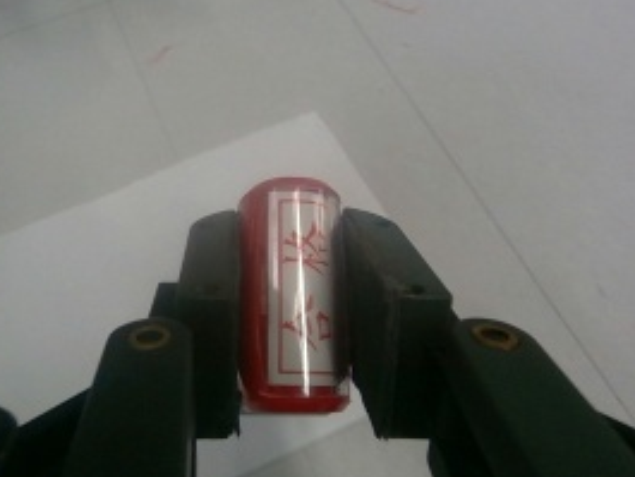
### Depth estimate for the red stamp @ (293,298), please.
about 8.8 centimeters

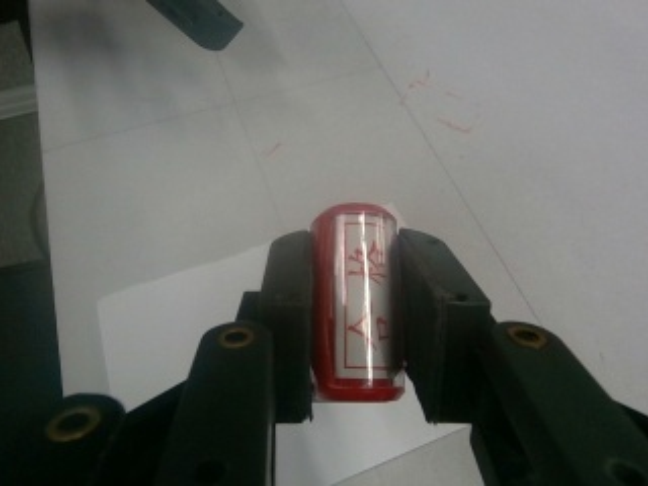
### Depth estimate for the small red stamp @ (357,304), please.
about 8.8 centimeters

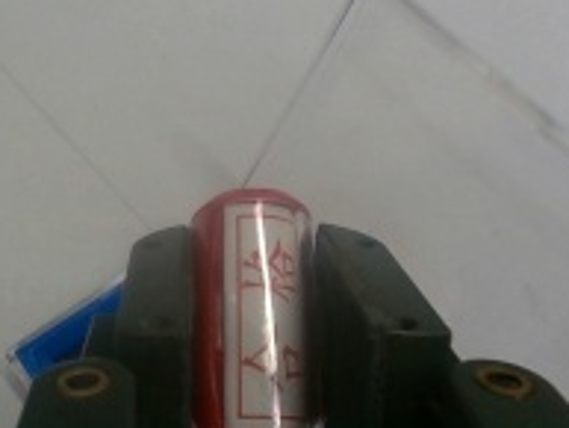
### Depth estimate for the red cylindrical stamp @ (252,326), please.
about 8.8 centimeters

